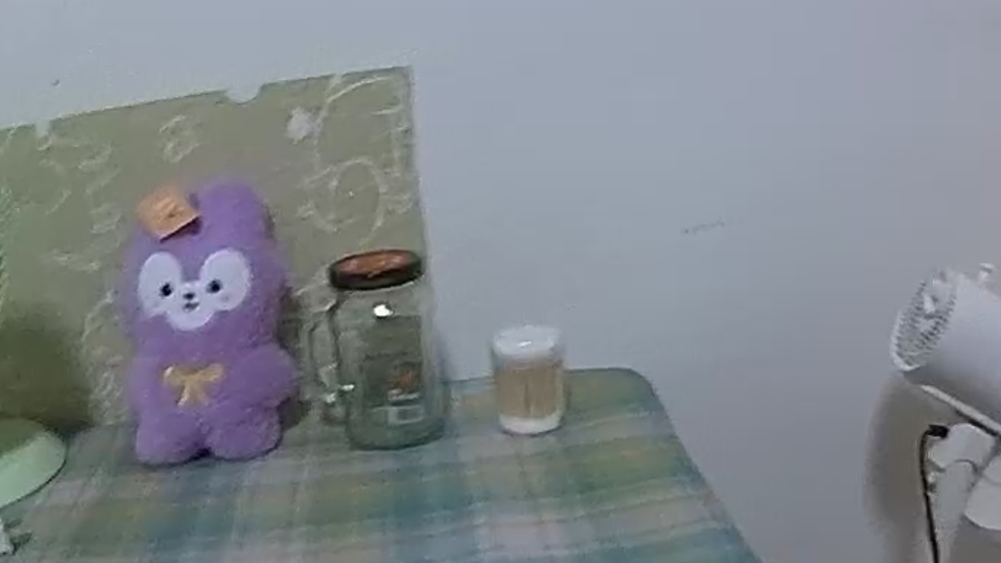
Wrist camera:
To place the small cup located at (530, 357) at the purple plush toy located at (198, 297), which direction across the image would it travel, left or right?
left
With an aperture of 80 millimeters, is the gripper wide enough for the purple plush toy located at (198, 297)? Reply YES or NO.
NO
